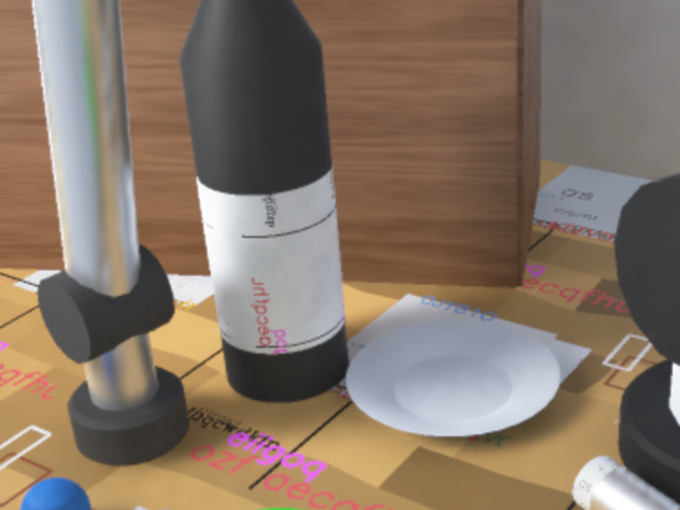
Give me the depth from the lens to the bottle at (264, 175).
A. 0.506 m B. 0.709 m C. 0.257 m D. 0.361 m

B

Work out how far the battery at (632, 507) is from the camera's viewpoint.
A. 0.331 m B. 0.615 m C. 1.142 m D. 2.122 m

B

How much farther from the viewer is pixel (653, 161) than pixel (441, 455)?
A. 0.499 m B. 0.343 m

B

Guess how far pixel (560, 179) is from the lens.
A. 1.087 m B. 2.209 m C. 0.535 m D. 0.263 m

A

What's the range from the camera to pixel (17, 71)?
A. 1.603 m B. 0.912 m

B

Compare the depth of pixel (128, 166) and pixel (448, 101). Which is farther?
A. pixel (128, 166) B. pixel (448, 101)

B

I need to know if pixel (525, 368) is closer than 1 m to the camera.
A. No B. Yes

B

